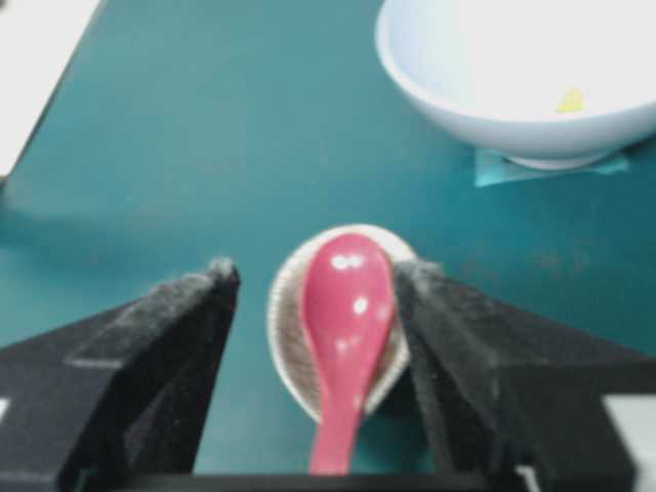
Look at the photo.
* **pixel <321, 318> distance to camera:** 273 mm
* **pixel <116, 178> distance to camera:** 407 mm
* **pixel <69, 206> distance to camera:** 402 mm
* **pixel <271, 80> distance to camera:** 425 mm
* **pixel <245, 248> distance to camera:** 338 mm
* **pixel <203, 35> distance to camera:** 483 mm
